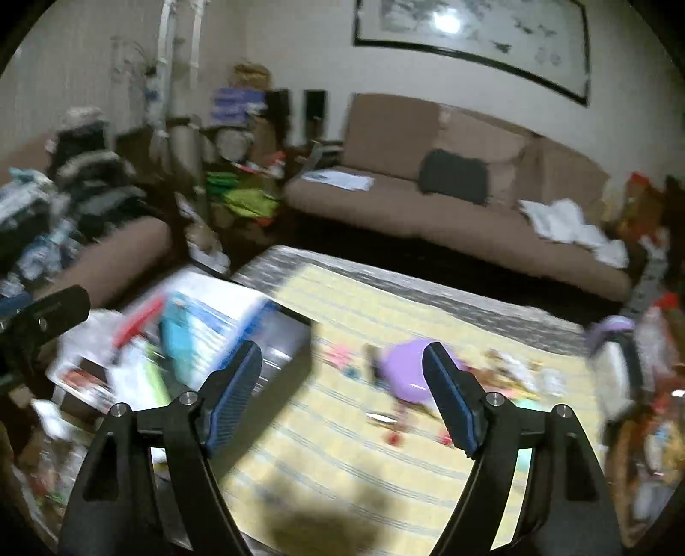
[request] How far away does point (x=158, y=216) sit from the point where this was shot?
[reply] 795 millimeters
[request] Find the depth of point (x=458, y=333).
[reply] 474 millimeters
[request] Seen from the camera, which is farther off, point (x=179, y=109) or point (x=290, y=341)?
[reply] point (x=179, y=109)
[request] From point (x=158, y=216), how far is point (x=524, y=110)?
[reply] 2056 millimeters
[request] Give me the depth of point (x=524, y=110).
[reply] 1130 millimeters
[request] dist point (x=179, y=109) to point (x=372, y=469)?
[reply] 1933 millimeters
